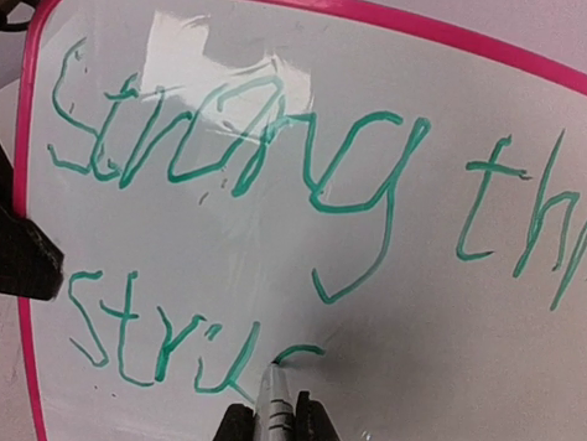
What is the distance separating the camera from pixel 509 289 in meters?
0.12

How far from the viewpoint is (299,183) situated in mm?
122

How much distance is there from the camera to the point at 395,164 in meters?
0.12

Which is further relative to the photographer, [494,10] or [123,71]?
[494,10]

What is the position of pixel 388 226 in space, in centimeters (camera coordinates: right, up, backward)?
(2.8, -0.2, -12.3)

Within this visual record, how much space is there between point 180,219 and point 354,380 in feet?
0.26

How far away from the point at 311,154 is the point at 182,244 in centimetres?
5.0

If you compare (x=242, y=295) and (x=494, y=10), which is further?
(x=494, y=10)

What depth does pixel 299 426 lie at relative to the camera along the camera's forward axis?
83mm

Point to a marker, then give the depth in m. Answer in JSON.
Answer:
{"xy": [276, 393], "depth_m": 0.103}

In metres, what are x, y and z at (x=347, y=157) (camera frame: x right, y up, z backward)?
(0.015, 0.017, -0.118)

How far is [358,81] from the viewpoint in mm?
112

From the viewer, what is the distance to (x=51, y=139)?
12.6 centimetres

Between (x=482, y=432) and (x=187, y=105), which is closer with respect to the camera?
(x=187, y=105)

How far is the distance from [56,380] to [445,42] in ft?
0.64

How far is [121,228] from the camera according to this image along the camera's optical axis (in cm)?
13.3

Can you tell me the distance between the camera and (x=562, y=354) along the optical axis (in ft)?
0.42

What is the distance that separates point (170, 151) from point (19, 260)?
7.0cm
